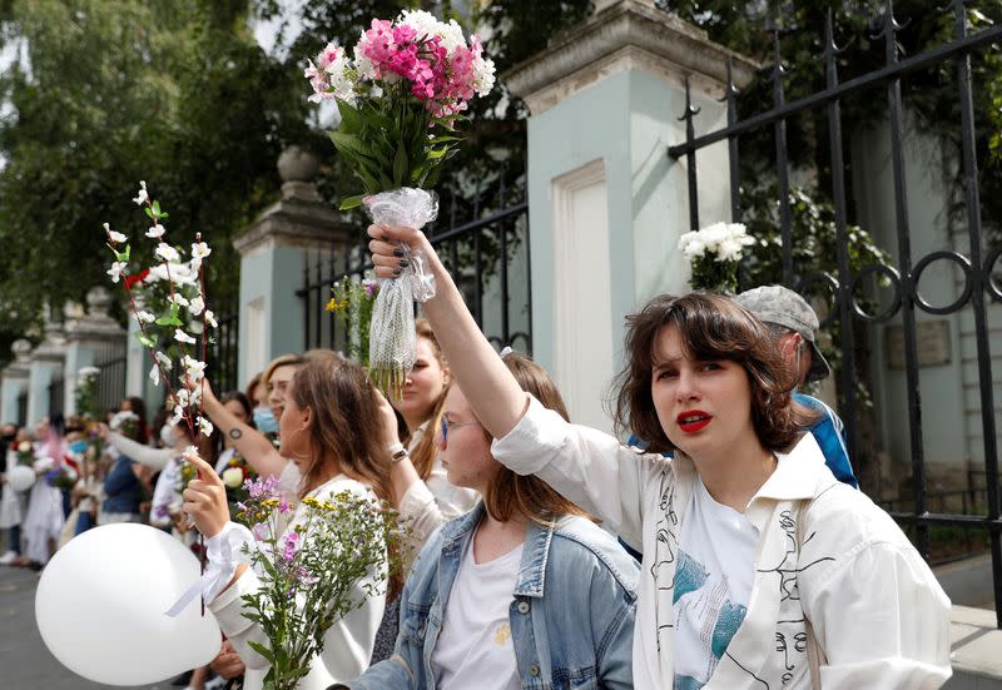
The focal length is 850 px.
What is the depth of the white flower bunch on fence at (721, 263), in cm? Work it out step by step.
Opposite edges: (678, 244), (755, 244)
Real span ≈ 27.6 cm
Span in pixels = 755 − 678 = 77 px
Distance from the camera = focal length × real span ÷ span in pixels = 850 × 27.6 ÷ 77 = 304.7 cm
